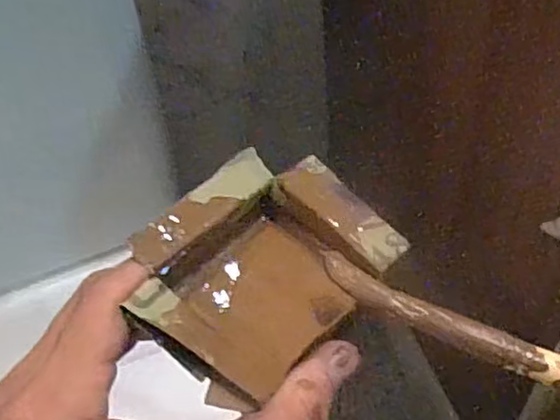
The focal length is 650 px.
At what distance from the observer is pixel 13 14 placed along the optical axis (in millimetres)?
610

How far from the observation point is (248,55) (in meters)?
0.660

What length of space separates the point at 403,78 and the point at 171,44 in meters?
0.222

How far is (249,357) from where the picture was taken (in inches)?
8.50

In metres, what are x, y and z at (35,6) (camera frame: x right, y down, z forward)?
(-0.221, -0.186, 0.623)

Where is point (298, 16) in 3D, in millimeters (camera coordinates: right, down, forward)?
(20, -195, 659)

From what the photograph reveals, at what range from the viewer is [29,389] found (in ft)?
0.660

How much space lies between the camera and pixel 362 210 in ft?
0.818

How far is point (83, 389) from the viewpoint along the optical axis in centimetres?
20.6

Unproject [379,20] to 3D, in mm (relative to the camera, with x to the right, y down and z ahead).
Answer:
(96, -182, 620)

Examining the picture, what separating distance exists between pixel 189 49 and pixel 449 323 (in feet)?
1.586

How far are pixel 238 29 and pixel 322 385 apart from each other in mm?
493

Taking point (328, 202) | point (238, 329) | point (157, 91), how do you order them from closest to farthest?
point (238, 329), point (328, 202), point (157, 91)

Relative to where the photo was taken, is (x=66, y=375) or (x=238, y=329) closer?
(x=66, y=375)

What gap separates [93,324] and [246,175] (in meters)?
0.082

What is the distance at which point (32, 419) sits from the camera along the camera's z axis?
0.647 ft

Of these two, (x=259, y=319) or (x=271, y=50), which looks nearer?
(x=259, y=319)

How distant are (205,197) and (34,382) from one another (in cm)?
8.7

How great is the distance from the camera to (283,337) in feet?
0.757

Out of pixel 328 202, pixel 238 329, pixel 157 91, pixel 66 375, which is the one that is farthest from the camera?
pixel 157 91

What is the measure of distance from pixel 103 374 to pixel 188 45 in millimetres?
469

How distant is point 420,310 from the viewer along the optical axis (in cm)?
21.6

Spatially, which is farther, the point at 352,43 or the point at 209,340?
the point at 352,43
